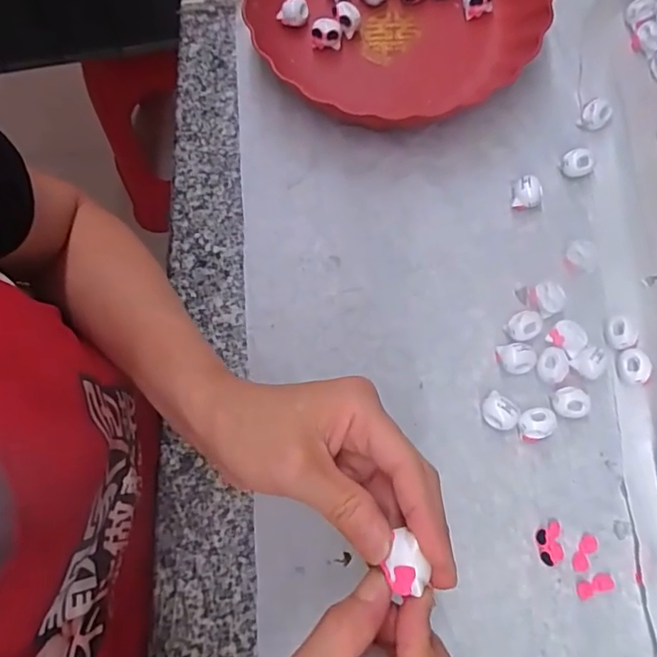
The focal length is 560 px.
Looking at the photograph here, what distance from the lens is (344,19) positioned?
0.478 meters

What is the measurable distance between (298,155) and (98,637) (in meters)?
0.362

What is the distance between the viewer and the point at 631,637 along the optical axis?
361 mm

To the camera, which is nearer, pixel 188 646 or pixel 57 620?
pixel 57 620

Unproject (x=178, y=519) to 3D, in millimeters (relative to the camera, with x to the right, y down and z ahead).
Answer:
(-104, 133, 389)

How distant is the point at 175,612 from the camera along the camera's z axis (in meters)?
0.373

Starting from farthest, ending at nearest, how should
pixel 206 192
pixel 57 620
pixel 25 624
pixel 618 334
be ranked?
1. pixel 206 192
2. pixel 618 334
3. pixel 57 620
4. pixel 25 624

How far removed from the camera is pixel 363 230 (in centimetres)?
43.9

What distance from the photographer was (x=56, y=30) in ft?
2.449

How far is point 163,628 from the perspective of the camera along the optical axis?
37.1cm

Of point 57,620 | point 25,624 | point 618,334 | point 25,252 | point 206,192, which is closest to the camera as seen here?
point 25,624

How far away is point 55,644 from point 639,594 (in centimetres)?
34.8

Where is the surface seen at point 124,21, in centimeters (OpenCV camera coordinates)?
(-26.8, -40.2, 73.5)

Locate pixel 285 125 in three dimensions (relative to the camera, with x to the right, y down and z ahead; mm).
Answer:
(-36, -171, 471)

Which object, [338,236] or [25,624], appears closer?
[25,624]

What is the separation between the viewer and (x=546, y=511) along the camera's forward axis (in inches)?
15.14

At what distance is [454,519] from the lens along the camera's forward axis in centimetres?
38.2

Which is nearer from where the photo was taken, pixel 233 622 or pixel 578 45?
pixel 233 622

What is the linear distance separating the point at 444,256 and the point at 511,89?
16.5 cm

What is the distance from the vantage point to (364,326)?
1.379ft

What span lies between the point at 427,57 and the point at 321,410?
366 mm

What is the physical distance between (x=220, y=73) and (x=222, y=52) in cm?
2.2

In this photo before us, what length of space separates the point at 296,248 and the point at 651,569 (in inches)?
13.01
